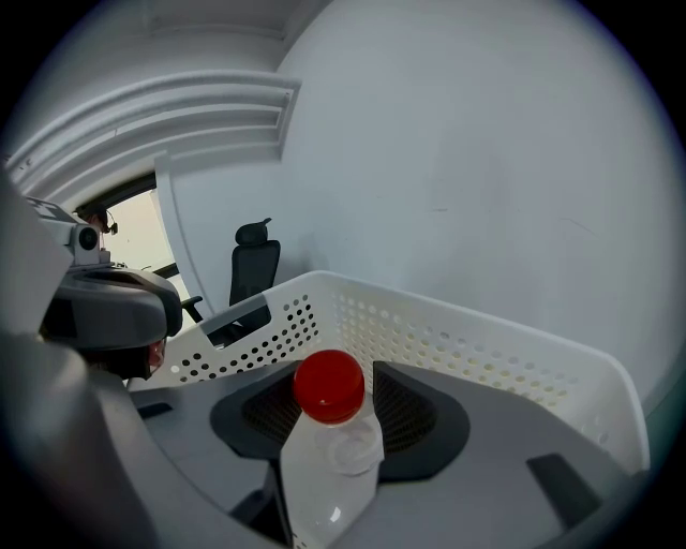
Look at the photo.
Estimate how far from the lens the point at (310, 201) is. The camera is separated from the point at (310, 201) by 108.7 cm.
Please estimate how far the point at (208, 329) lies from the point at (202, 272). The distance from the point at (208, 329) to the point at (202, 272) is 138.7 cm.
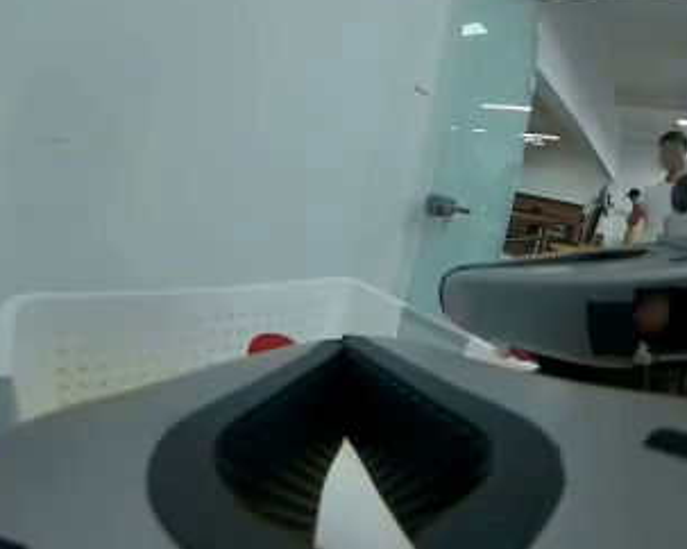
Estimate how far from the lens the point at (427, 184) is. The camera is separated from the point at (427, 184) by 134.0 cm.
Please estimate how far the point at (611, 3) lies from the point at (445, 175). The distance from the point at (611, 3) to the point at (445, 175) is 264.0 cm.
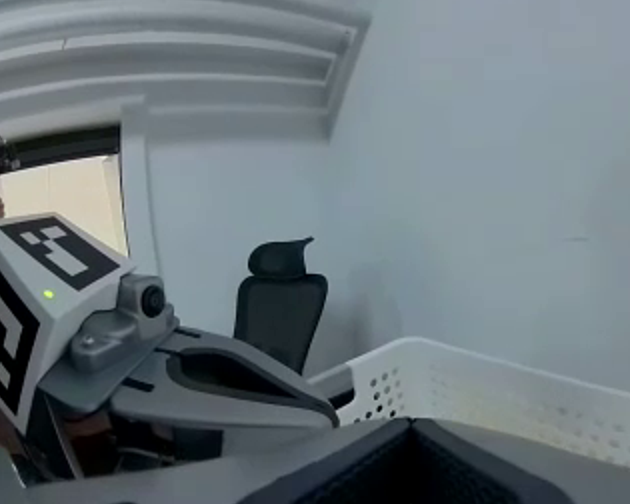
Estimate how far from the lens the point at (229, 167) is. The camera is separated from the point at (229, 167) by 155.4 cm.
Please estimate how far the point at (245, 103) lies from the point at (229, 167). The distance from the point at (245, 103) to the point at (229, 167) is 34.5 cm.
